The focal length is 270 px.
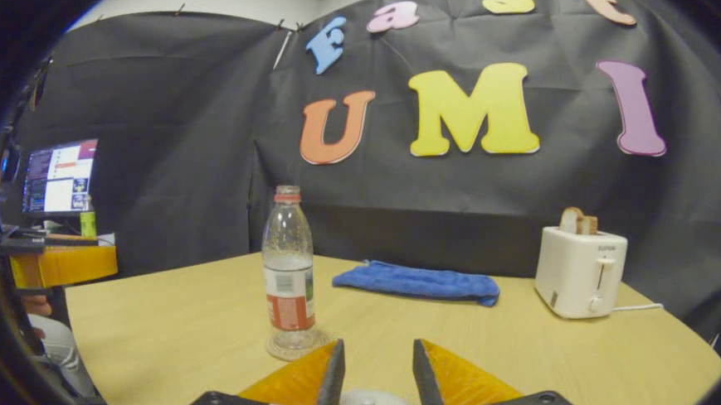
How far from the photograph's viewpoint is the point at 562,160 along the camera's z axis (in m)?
0.486

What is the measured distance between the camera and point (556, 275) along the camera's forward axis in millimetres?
361

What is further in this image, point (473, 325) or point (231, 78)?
point (231, 78)

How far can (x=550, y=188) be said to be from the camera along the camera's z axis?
505 mm

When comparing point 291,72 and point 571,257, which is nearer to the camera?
point 571,257

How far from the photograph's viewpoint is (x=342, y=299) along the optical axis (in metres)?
0.476

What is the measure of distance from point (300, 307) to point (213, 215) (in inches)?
37.10

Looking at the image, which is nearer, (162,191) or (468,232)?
(468,232)

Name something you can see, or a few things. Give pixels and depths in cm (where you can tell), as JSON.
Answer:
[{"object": "clear water bottle", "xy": [288, 273]}, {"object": "folded blue cloth", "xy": [417, 283], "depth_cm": 50.8}, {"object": "round coaster", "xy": [296, 353]}, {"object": "white toaster", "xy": [581, 272], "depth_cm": 29.3}]

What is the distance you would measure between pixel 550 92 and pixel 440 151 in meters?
0.373

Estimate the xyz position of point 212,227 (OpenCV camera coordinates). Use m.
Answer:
(-0.650, 0.107, 1.021)

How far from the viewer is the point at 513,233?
0.559m

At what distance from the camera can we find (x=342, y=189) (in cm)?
86.7

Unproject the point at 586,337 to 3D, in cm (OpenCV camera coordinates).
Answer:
(33.3, 22.0, 22.9)

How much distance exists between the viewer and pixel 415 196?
2.363 ft

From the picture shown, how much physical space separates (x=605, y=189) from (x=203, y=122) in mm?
1468

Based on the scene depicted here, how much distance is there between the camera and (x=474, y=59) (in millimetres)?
639

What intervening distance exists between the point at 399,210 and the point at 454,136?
0.285 metres
